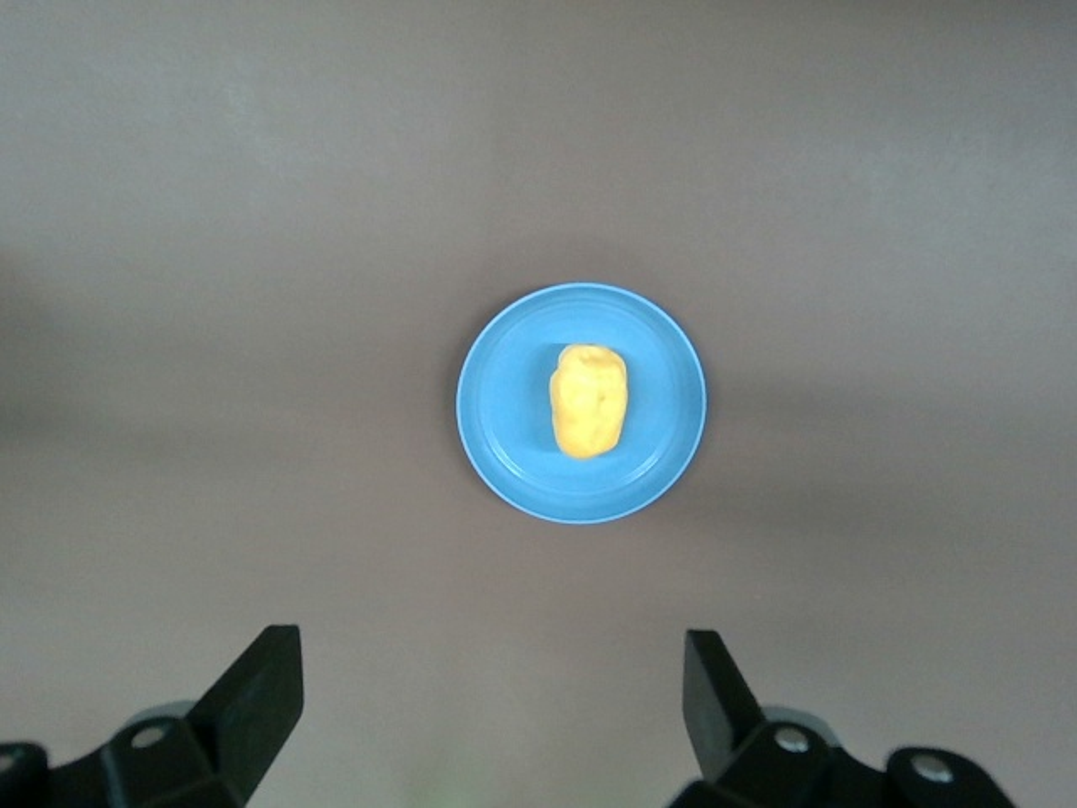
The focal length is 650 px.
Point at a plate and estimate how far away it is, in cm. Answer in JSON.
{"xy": [504, 406], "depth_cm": 53.1}
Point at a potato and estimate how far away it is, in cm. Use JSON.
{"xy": [589, 401], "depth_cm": 48.1}
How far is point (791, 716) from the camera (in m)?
0.612
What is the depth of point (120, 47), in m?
0.471
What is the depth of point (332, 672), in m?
0.604
